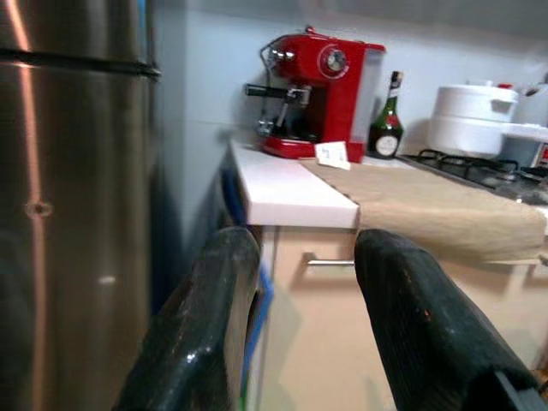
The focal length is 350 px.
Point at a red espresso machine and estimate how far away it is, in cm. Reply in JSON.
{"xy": [317, 104], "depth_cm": 84.0}
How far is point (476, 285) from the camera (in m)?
0.61
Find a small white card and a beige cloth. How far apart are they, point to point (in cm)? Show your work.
Small white card: pixel (333, 156), depth ~ 82.1 cm
Beige cloth: pixel (419, 200), depth ~ 56.5 cm
Difference in the image plane ~ 14.7 cm
Depth difference = 82.1 - 56.5 = 25.6 cm
Total distance = sqrt(difference in the image plane**2 + depth difference**2) = sqrt(14.7**2 + 25.6**2) = 29.5 cm
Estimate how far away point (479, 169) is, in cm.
84.8
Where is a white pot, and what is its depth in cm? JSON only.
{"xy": [470, 116], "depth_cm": 84.9}
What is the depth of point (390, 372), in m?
0.07
